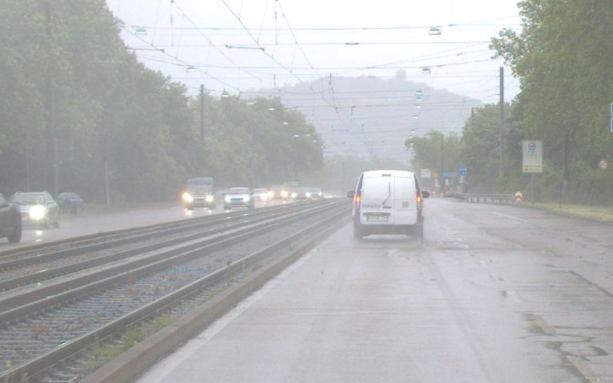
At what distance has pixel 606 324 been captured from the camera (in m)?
23.6

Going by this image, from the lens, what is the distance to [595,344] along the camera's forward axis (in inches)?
821

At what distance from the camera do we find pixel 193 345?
65.8 ft

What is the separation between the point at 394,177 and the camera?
56.0 m

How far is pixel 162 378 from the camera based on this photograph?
683 inches

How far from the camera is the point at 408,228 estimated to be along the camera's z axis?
2205 inches

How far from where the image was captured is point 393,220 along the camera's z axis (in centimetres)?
5602

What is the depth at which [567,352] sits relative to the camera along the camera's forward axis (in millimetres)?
19500

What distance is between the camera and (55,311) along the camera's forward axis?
28118 mm
